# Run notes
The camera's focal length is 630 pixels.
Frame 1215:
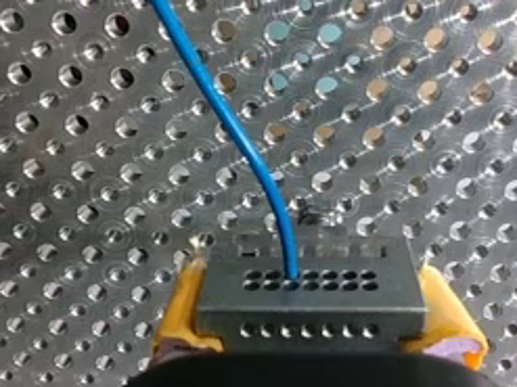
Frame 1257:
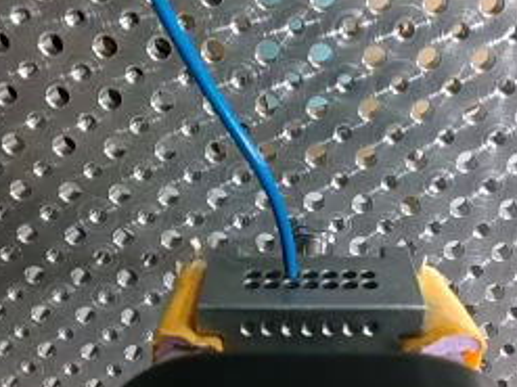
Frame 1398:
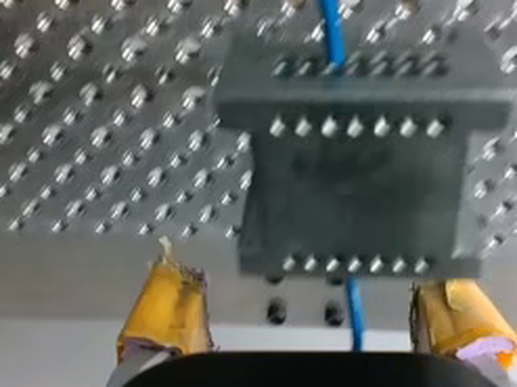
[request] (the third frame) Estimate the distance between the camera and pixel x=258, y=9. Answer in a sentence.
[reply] The scene depth at pixel x=258, y=9 is 22.5 cm.
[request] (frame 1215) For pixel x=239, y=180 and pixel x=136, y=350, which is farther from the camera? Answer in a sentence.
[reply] Checking pixel x=239, y=180 against pixel x=136, y=350, the farther from the camera turns out to be pixel x=136, y=350.
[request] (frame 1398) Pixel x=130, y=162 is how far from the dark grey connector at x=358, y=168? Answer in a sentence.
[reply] Between the dark grey connector at x=358, y=168 and pixel x=130, y=162, the distance is 18.4 cm.
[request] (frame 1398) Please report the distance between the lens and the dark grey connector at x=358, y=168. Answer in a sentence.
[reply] The dark grey connector at x=358, y=168 is at a depth of 10.4 cm.
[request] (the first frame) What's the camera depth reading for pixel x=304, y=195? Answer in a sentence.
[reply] The depth of pixel x=304, y=195 is 26.6 cm.
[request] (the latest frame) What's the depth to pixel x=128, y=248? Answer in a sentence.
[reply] Seen from the camera, pixel x=128, y=248 lies at a depth of 30.5 cm.
